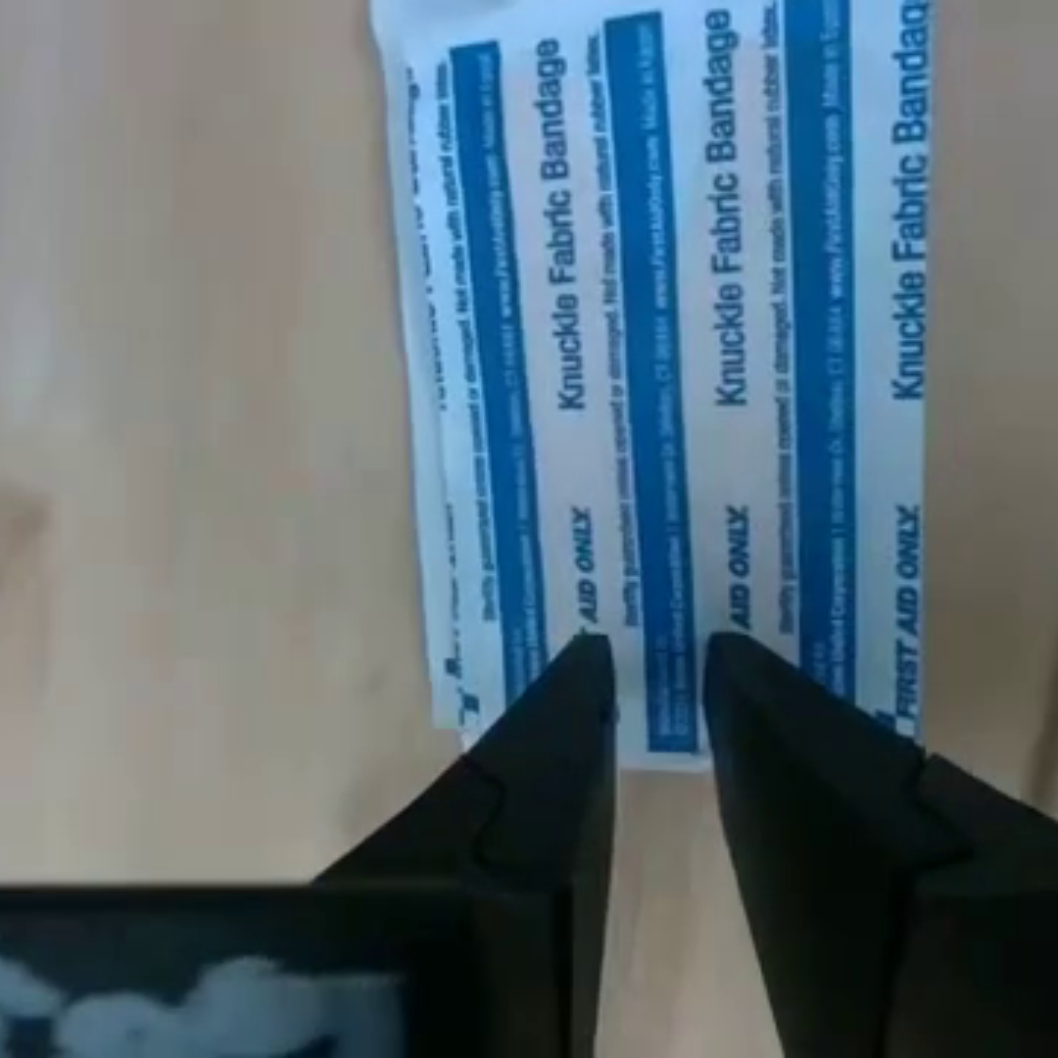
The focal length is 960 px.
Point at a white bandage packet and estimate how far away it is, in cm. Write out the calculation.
Location: (659, 160)
Endpoints: (412, 384), (924, 384)
Size in the image = 924 − 412 = 512 px
Actual size ≈ 5.5 cm
Depth = focal length × actual size ÷ size in the image = 960 × 5.5 ÷ 512 = 10.3 cm
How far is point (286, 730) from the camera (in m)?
0.122
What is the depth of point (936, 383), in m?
0.094
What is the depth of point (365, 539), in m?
0.114
